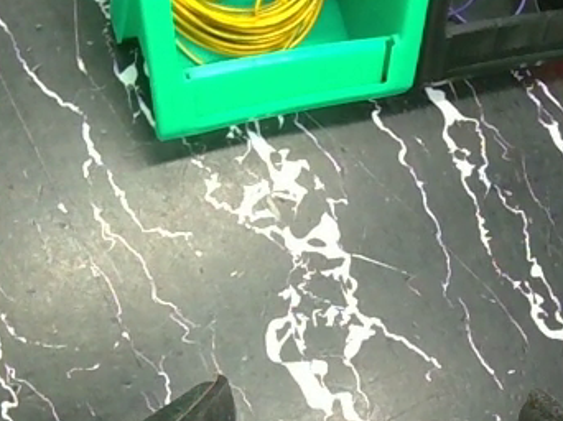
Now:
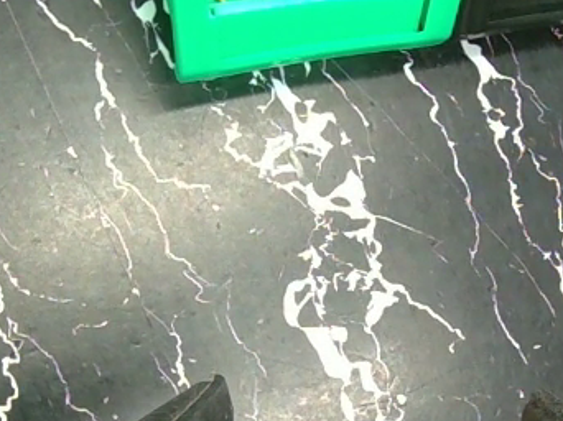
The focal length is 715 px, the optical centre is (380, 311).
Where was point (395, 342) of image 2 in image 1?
[374, 373]
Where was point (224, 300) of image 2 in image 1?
[209, 339]
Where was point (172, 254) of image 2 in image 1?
[158, 298]
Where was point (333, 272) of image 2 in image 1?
[312, 309]
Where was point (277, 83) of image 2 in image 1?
[253, 135]
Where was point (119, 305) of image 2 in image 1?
[110, 348]
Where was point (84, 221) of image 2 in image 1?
[75, 271]
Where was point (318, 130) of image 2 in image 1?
[293, 177]
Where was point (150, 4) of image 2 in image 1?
[132, 68]
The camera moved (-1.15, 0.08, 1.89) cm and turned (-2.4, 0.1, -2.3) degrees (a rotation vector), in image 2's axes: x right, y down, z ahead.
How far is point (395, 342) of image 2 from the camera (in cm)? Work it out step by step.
Same point in image 1: (374, 373)
Lens distortion: small
With the camera's turn undone = (374, 373) rotated by (2.4, -0.1, 2.3) degrees = (371, 343)
Parallax in x = 371 - 395 = -24 px
Pixels from centre = 371 - 380 = -9 px
Depth = (focal length * move right - pixels from centre * move ahead) / parallax = (715 * (-1.15) - (-9) * 1.89) / (-24) = (-822.25 - (-17.01)) / (-24) = -805.24 / (-24) = 33.6 cm
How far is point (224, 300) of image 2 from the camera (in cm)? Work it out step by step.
Same point in image 1: (209, 339)
Lens distortion: small
With the camera's turn undone = (209, 339) rotated by (2.4, -0.1, 2.3) degrees = (207, 302)
Parallax in x = 207 - 224 = -17 px
Pixels from centre = 207 - 380 = -173 px
Depth = (focal length * move right - pixels from centre * move ahead) / parallax = (715 * (-1.15) - (-173) * 1.89) / (-17) = (-822.25 - (-326.97)) / (-17) = -495.28 / (-17) = 29.1 cm
